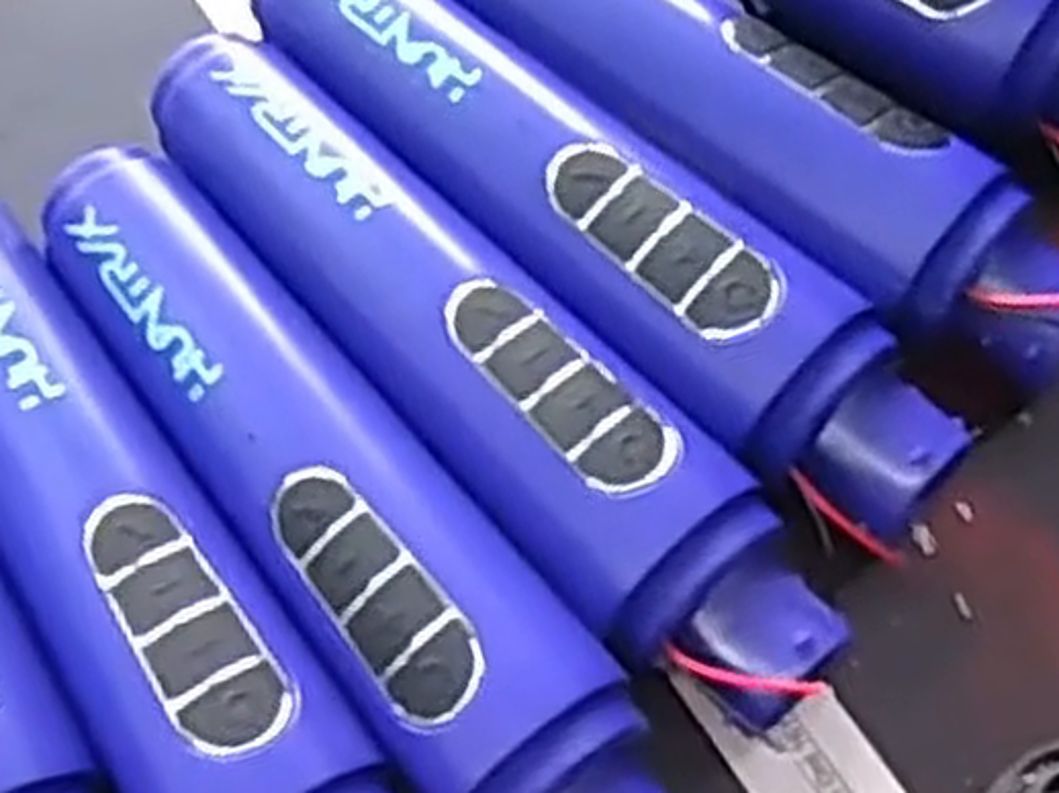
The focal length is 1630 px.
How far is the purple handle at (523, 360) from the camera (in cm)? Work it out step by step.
Endpoints: (174, 56), (802, 683)
Real span: about 17.1 cm
Span in pixels = sqrt((802 - 174)^2 + (683 - 56)^2) = 887 px
Distance = focal length * real span / span in pixels = 1630 * 17.1 / 887 = 31.4 cm
